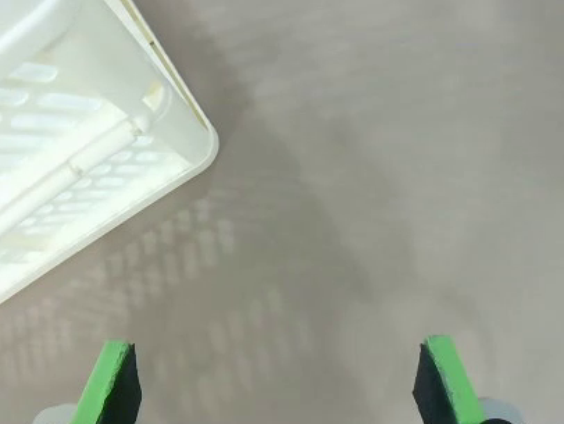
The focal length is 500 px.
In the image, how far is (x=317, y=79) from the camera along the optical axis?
0.260m

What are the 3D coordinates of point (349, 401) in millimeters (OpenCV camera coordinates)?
(35, 94, 239)

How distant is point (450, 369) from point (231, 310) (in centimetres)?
15.1

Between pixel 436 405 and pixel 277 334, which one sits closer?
pixel 436 405

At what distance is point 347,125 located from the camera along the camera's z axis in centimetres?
25.6

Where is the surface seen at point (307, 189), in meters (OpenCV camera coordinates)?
(0.013, -0.011, 0.254)

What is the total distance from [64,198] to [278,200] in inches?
4.17

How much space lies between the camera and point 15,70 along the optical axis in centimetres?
10.2

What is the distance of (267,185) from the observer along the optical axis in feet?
0.842

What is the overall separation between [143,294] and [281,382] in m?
0.085

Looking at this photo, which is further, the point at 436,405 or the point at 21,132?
the point at 21,132

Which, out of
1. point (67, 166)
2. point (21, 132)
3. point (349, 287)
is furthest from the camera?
point (349, 287)

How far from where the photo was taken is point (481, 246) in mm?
242

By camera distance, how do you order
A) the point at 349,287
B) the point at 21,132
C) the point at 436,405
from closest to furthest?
the point at 436,405
the point at 21,132
the point at 349,287

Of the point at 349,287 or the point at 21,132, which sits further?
the point at 349,287

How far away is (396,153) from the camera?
252 millimetres

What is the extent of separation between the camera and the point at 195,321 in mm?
252

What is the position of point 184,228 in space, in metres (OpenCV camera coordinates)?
(-0.051, 0.009, 0.258)

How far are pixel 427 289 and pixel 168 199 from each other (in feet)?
0.462

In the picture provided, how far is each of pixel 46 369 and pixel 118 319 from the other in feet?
0.187

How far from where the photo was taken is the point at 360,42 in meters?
0.261

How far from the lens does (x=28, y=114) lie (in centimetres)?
13.3
